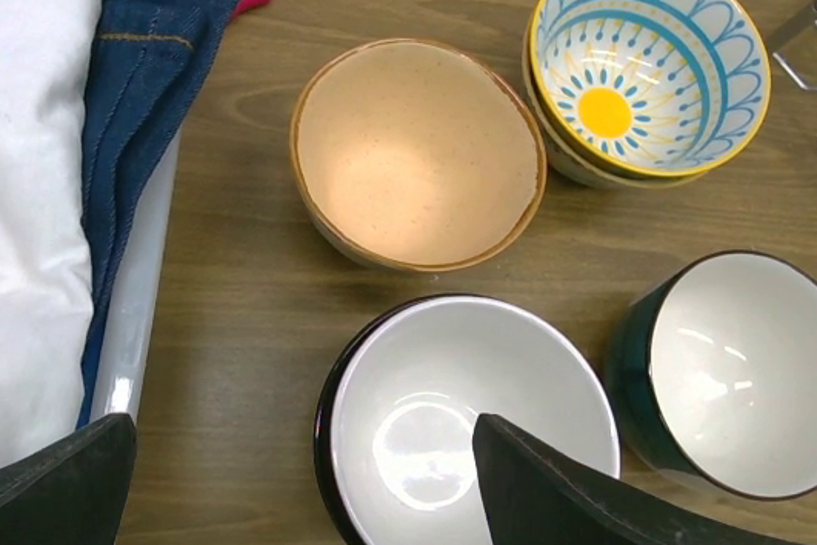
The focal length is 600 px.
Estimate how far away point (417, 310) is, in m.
0.234
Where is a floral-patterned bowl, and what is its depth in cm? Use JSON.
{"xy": [651, 65], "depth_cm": 32.8}
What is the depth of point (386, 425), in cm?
27.9
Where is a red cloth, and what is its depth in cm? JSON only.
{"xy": [257, 0], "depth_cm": 32.8}
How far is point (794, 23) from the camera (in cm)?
32.6
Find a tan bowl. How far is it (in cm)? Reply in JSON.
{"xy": [419, 157], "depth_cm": 31.4}
